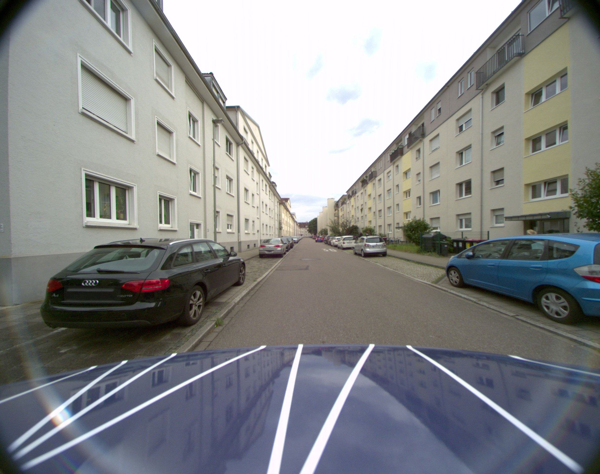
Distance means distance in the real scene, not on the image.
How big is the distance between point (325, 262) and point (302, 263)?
1.56 metres

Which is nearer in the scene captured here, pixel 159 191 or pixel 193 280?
pixel 193 280

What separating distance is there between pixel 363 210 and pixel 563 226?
119ft

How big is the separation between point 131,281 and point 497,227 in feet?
65.4

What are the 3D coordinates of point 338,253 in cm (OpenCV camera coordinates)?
(342, 132, 1959)

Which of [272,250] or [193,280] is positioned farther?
[272,250]

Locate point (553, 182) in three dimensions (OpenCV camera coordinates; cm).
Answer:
(1522, -345, 1269)

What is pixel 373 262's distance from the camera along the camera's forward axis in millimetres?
13551

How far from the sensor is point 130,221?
24.4 ft

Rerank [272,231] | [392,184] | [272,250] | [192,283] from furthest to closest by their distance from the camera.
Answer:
[272,231], [392,184], [272,250], [192,283]

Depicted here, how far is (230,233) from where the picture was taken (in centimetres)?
1681

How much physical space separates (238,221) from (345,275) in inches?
515

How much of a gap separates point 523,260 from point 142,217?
37.1 ft

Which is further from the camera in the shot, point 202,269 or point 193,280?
point 202,269

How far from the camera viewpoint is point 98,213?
677 cm

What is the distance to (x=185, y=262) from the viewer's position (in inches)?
147

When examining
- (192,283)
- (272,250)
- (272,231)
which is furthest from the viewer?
(272,231)

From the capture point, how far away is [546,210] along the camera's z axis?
11.6 meters

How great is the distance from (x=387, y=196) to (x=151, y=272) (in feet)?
117

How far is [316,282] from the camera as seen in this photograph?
298 inches

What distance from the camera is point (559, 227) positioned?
1120 centimetres

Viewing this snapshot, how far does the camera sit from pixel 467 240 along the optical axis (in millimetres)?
14593

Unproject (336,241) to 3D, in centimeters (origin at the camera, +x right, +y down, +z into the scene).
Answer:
(493, 37, 2918)
